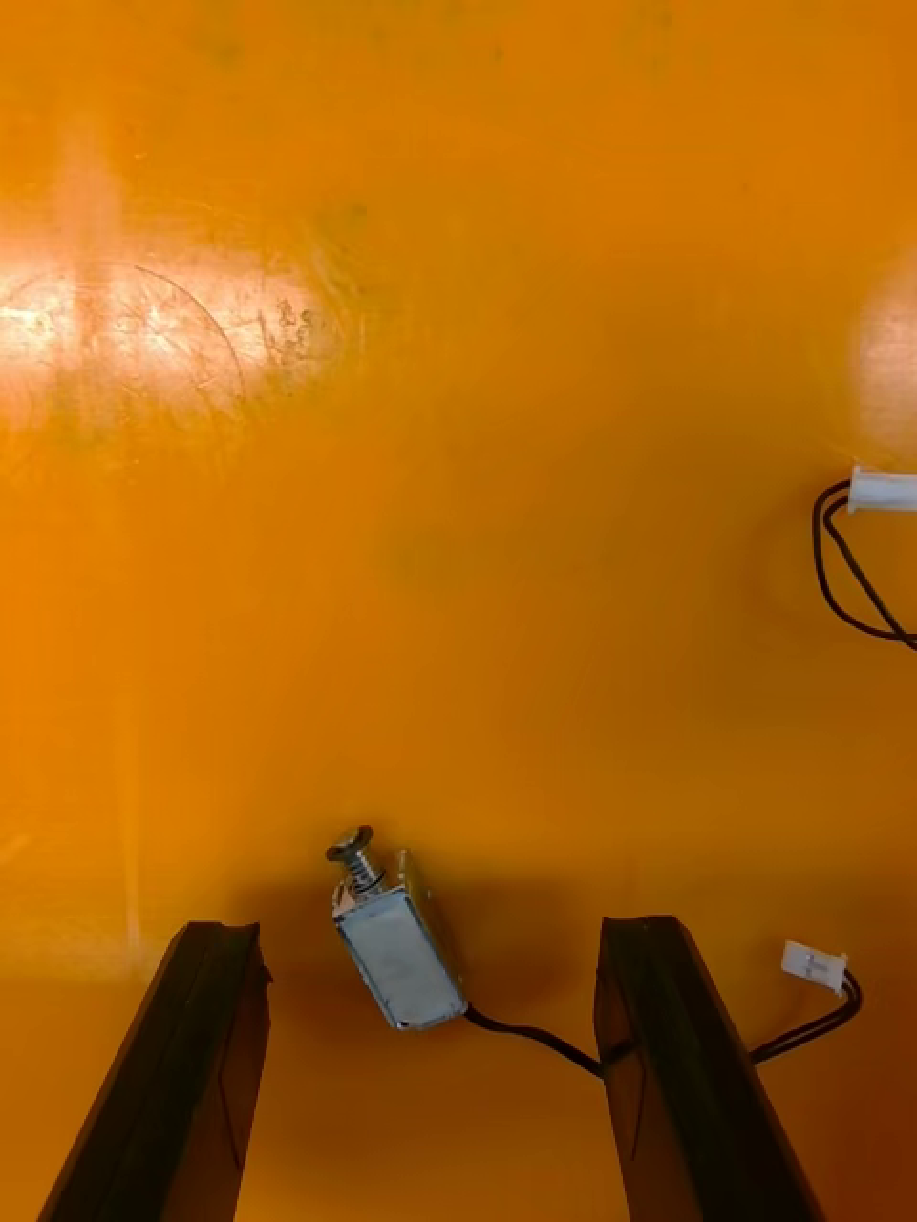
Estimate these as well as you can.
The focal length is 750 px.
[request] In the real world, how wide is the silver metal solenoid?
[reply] 1.2 cm
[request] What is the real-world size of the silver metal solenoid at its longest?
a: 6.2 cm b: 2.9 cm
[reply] b: 2.9 cm
